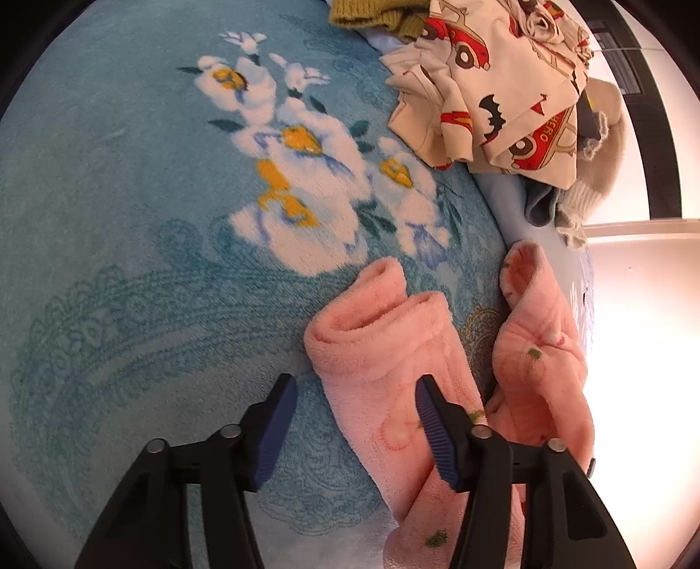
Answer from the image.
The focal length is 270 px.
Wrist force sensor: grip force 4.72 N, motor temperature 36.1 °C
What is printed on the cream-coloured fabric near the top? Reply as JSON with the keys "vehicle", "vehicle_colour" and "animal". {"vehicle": "car", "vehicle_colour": "red", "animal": "bat"}
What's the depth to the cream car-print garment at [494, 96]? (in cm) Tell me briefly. Roughly 14.6 cm from the viewpoint.
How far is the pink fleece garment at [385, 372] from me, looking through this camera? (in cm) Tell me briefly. The depth is 11.9 cm.
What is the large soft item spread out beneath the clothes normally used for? It is normally used to keep people warm in bed.
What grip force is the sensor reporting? 4.72 N
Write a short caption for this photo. Robot gripper reaching toward laundry
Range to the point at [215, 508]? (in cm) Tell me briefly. Roughly 4.5 cm from the viewpoint.
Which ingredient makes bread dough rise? Yeast
